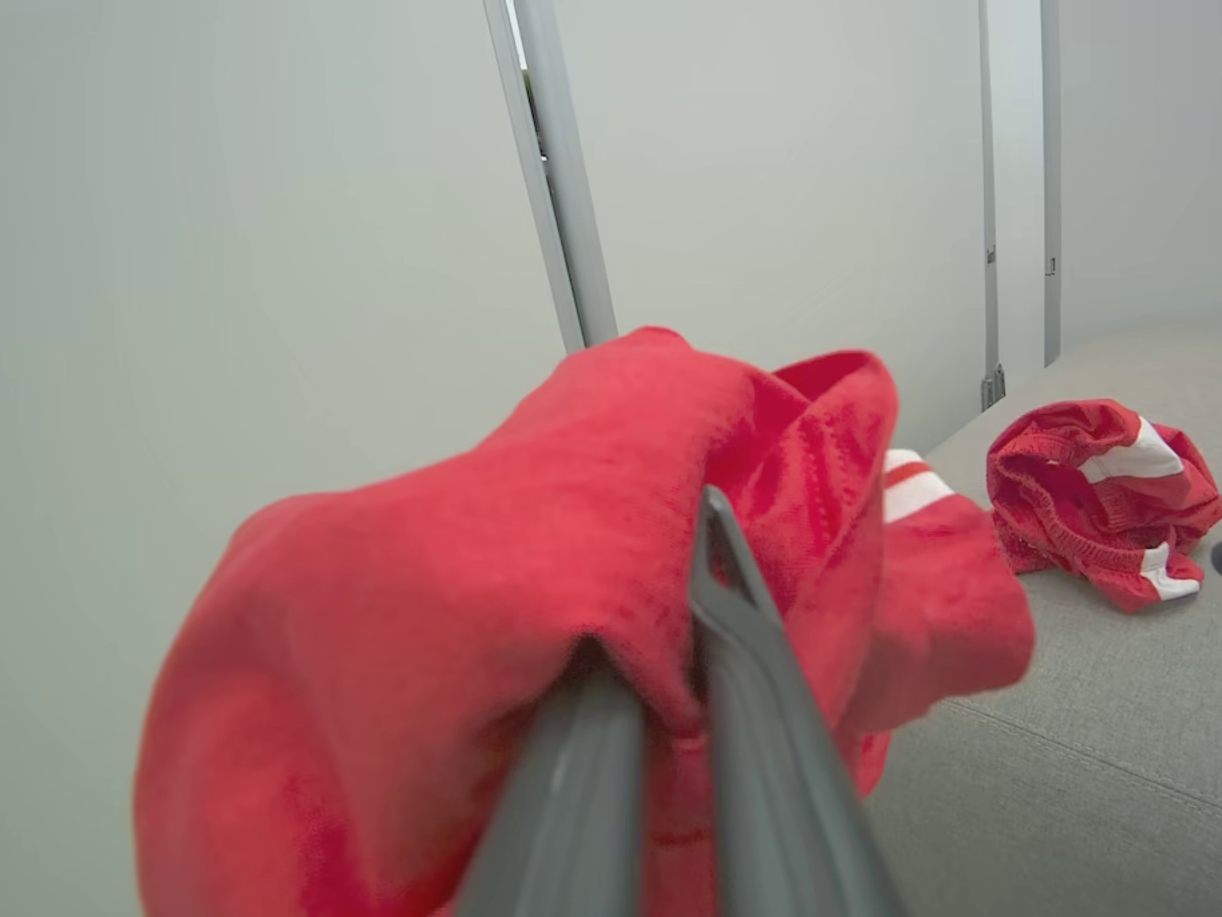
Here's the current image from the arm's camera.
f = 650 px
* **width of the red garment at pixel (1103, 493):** 152 millimeters
